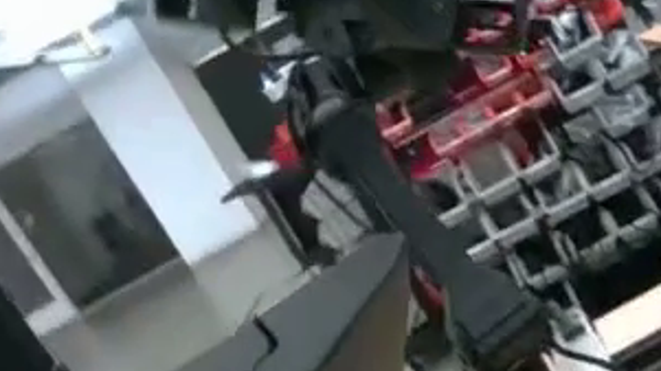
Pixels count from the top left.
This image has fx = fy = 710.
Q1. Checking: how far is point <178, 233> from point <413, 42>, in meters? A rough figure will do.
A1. 4.7

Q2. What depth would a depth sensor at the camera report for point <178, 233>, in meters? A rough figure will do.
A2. 4.9

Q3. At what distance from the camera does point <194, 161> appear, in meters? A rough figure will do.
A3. 4.8

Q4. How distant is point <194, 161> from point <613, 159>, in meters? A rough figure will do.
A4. 3.2

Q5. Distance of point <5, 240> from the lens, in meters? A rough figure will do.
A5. 5.1

